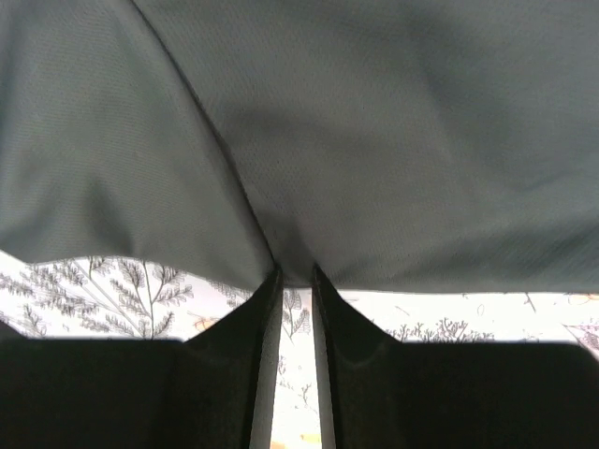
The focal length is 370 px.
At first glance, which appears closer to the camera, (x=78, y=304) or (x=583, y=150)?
(x=583, y=150)

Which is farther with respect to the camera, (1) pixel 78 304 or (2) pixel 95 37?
(1) pixel 78 304

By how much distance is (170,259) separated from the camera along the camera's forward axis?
5.98 inches

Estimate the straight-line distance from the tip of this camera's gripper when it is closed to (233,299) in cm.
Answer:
3.7

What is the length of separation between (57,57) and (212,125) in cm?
4.7

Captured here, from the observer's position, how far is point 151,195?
5.22 inches

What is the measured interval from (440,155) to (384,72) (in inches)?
1.24

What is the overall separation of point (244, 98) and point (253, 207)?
0.128 feet

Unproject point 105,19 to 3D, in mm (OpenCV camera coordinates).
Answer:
(-52, -56, 97)

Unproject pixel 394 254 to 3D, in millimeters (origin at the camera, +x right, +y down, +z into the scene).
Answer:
(35, 10, 136)

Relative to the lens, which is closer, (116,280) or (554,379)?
(554,379)

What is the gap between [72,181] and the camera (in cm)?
13.1

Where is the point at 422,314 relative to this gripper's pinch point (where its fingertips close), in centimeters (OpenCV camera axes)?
(5.5, 1.8, 1.1)

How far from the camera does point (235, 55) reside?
100 millimetres

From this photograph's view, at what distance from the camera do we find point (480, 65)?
9.5cm

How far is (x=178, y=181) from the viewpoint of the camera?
0.127 meters

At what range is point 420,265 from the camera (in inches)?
5.42

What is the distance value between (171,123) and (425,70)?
0.076m

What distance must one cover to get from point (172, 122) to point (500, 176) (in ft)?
0.340

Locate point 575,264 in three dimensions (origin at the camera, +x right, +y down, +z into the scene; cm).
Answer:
(9.7, 1.3, 12.9)

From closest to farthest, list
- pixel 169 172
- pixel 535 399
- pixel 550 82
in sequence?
1. pixel 535 399
2. pixel 550 82
3. pixel 169 172

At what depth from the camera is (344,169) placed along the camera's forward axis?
0.390ft

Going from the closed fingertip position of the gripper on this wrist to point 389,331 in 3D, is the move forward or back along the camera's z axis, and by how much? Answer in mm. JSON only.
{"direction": "forward", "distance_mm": 20}

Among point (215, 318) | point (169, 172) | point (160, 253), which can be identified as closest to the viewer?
point (169, 172)

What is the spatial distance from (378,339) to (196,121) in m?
0.082

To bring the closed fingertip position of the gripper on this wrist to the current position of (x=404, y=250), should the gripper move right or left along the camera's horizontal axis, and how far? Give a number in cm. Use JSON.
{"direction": "right", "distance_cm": 4.0}

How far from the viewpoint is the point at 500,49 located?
9.2 cm
